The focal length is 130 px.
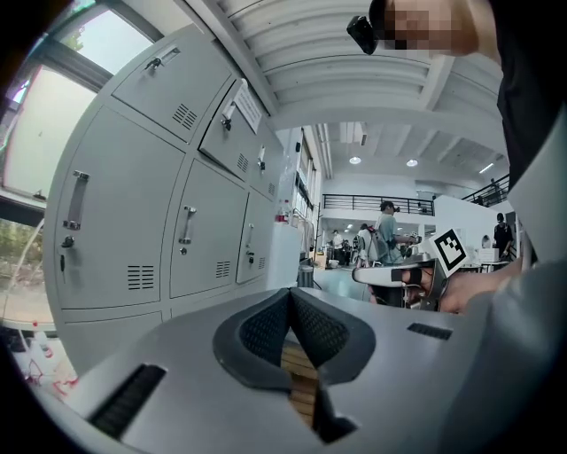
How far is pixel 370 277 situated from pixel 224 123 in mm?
584

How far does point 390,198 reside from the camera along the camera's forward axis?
5.544 meters

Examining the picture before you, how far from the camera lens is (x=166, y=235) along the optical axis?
285 millimetres

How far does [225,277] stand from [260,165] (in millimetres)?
561

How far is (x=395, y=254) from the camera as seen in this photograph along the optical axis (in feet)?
3.718

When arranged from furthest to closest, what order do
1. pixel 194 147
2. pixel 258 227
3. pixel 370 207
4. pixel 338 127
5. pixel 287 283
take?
pixel 370 207
pixel 338 127
pixel 287 283
pixel 258 227
pixel 194 147

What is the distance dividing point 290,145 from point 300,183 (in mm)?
1752

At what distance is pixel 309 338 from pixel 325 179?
7.599 metres

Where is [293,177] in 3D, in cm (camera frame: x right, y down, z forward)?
(9.1, -50.0, 137.9)

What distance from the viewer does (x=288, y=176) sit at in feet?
4.039

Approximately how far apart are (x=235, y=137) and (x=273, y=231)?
1.923 ft

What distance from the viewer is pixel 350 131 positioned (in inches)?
156.77

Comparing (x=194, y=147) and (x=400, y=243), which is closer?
(x=194, y=147)

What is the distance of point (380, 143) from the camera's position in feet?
13.469

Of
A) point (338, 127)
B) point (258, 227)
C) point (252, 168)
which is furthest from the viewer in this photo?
point (338, 127)

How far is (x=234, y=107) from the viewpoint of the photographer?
16.21 inches

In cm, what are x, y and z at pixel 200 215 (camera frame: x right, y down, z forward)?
(-26.9, -2.8, 38.4)

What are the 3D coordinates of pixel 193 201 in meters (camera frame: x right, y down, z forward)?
(-0.278, -0.069, 0.357)

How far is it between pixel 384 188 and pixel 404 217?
5.725ft

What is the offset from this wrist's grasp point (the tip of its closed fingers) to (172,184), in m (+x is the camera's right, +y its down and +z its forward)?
(-0.310, -0.160, 0.178)

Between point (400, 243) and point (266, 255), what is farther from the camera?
point (400, 243)

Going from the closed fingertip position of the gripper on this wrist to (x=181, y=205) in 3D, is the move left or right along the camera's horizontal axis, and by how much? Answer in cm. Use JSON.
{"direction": "left", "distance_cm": 30.1}

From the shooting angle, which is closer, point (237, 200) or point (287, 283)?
point (237, 200)

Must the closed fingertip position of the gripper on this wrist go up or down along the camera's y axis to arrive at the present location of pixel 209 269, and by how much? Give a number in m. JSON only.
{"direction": "down", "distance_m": 0.103}

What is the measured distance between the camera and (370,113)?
1.065 meters

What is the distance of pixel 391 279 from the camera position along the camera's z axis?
15.2 centimetres

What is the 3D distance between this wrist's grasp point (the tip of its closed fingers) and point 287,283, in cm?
102.6
